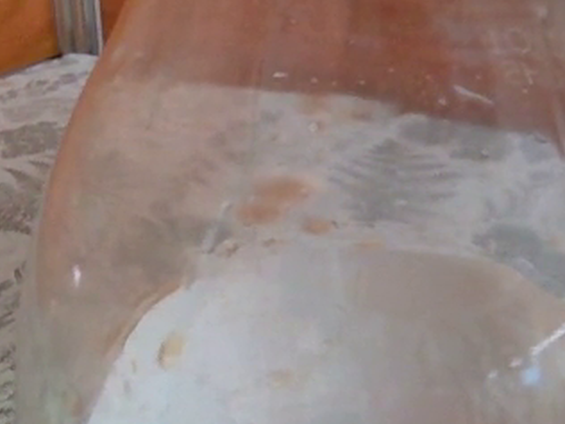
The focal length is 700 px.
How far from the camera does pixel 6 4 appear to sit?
73.5 centimetres

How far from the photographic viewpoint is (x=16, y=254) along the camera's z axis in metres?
0.404

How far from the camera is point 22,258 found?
40.1cm

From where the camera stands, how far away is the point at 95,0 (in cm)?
78.8

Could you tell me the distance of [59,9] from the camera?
79.2cm

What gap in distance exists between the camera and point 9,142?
545mm

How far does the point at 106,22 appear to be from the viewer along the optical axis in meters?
0.801

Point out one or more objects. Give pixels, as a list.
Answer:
- short bottle [379, 330]
